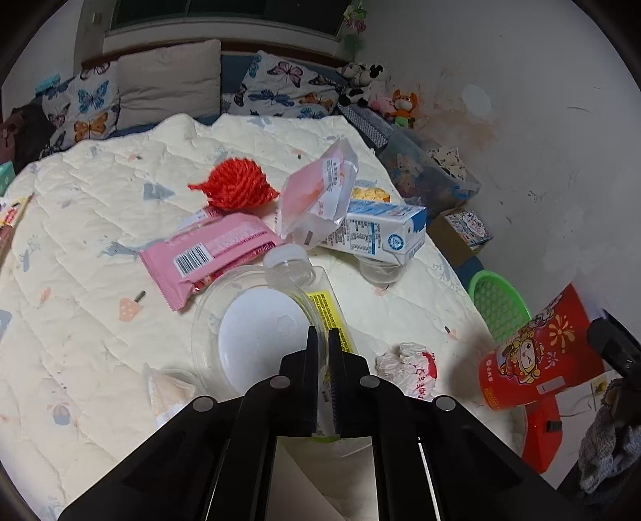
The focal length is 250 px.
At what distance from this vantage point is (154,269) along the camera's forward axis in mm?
178

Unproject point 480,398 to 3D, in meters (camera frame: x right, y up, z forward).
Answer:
(0.190, -0.149, 0.219)

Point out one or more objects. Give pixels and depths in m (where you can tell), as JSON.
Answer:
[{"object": "pink wrapper", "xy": [208, 253], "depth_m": 0.195}, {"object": "milk carton", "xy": [381, 235], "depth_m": 0.208}, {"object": "crumpled paper", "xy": [409, 369]}, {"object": "clear plastic bag", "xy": [321, 196]}, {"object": "clear plastic lid", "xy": [257, 333]}, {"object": "red foam net", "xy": [236, 184]}]

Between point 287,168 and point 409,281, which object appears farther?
point 287,168

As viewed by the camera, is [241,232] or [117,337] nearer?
[117,337]

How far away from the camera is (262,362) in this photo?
0.125 metres

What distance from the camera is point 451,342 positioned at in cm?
25.3

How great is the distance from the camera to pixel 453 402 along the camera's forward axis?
63 millimetres

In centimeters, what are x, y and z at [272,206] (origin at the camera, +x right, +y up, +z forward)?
(-5.7, 7.9, 28.6)

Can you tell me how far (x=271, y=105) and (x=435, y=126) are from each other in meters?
0.889

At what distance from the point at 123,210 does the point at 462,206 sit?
4.041ft

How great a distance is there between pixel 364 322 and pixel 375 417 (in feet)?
0.567

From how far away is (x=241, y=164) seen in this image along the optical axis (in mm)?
207

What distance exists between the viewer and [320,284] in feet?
0.596

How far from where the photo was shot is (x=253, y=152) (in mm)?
347

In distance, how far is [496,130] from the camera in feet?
2.458

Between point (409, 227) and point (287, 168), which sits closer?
point (409, 227)

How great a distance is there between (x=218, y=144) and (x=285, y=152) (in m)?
0.112
